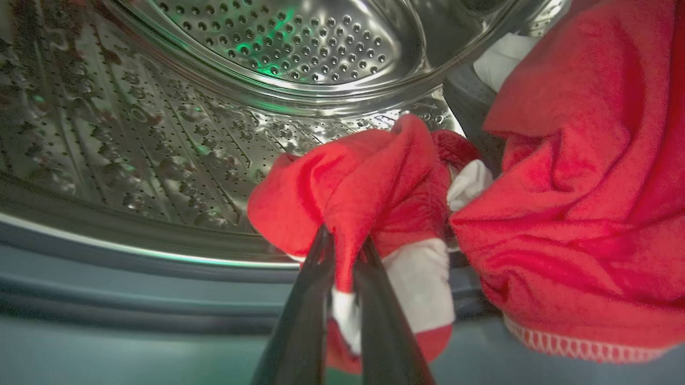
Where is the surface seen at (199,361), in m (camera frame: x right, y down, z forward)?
(-0.065, 0.079, 0.116)

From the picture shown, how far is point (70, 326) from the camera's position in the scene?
0.326 ft

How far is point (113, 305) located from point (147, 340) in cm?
2.2

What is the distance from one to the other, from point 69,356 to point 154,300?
0.04 m

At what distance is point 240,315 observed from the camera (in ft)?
0.45

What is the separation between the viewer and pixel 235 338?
0.13 meters

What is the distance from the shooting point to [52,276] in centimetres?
10.4

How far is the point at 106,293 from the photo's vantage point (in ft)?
0.37

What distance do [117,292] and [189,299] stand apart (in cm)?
3.1

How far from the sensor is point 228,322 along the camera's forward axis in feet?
0.43

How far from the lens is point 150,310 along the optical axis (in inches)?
4.70

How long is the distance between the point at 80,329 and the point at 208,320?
5.0 cm

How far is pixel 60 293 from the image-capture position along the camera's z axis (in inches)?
4.04

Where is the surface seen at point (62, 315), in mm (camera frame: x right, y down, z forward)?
(-113, 51, 99)
